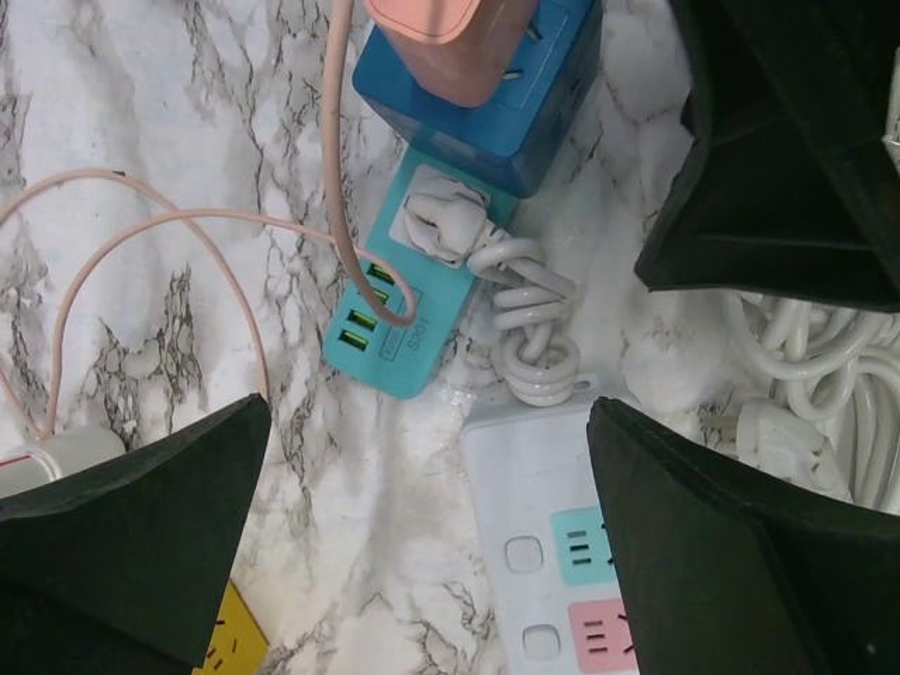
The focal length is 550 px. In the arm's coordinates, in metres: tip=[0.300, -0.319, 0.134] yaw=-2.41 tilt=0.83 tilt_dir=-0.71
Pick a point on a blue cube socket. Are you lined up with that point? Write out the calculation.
Blue cube socket: at (504, 141)
Spot straight below the gripper: (476, 370)
Gap right in the image ≈ 0.019 m
Gap up in the image ≈ 0.077 m
Image right, in the arm's axes = (cos(yaw), sin(yaw)) = (cos(-2.41), sin(-2.41)) = (-0.744, -0.668)
Image up, in the arm's axes = (-sin(yaw), cos(yaw)) = (0.668, -0.744)
Move = gap right · image right + gap up · image up = 0.019 · (-0.744, -0.668) + 0.077 · (0.668, -0.744) = (0.037, -0.070) m
Target = tip + move = (0.300, -0.319) + (0.037, -0.070) = (0.337, -0.389) m
Length of the move = √(0.037² + (-0.070)²) = 0.079 m
Lined up (within 0.02 m)? 0.079 ≥ 0.02, so no
